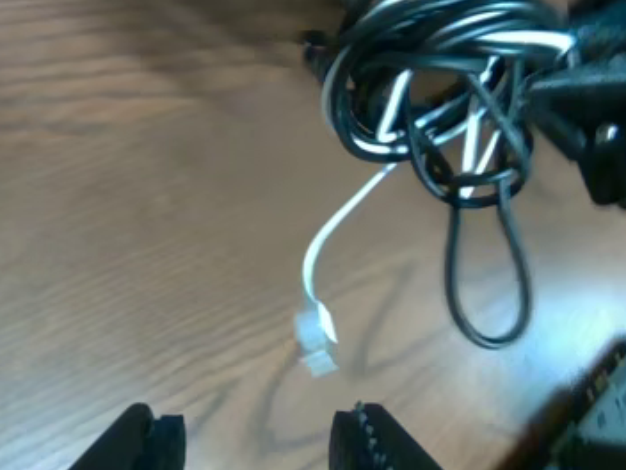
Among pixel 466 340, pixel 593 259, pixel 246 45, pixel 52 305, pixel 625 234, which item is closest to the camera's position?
pixel 52 305

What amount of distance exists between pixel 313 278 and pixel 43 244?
0.191m

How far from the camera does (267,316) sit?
1.305 ft

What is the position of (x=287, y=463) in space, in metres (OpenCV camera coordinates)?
(-0.018, 0.153, 0.386)

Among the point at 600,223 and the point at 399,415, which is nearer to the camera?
the point at 399,415

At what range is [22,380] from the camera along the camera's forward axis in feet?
0.971

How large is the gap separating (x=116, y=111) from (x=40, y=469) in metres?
0.213

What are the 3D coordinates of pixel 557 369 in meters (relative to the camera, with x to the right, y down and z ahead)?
(0.237, 0.131, 0.588)

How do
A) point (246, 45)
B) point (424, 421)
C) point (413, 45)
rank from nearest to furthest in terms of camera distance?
point (413, 45) → point (246, 45) → point (424, 421)

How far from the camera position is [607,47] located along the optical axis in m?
0.235

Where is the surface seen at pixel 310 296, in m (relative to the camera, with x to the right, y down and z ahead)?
(-0.003, 0.044, 0.418)

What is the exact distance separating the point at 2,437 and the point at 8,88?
194mm

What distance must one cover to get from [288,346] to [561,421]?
0.317 m

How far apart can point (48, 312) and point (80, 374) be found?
0.040 m

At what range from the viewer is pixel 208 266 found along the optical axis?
37.7cm

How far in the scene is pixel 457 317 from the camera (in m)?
0.511

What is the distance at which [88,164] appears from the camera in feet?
1.112

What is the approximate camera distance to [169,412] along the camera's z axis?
1.124 ft

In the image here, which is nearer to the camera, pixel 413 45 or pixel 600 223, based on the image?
pixel 413 45

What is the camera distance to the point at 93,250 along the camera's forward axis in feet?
1.088

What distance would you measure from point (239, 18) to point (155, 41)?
2.98 inches

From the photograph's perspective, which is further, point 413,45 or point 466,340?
point 466,340

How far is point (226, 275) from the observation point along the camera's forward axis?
0.384m
